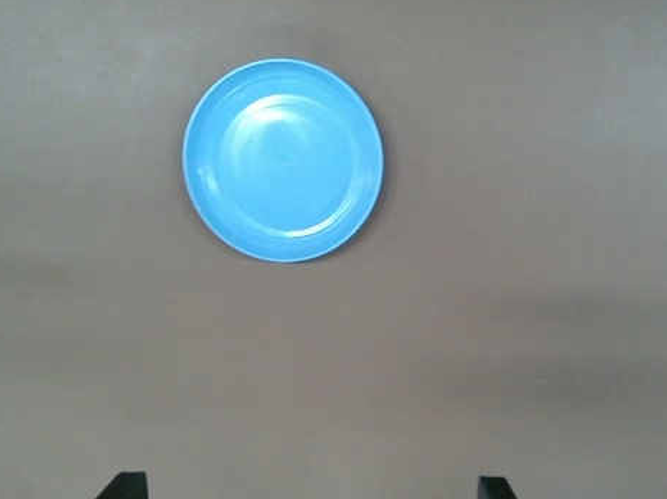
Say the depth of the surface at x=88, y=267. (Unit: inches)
24.3 inches
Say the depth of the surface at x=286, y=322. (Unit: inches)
24.2 inches
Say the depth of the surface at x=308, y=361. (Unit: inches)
24.4 inches
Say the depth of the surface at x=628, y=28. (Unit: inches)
21.6 inches
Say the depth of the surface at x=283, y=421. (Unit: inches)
24.9 inches
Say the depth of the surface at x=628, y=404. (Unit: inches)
23.9 inches
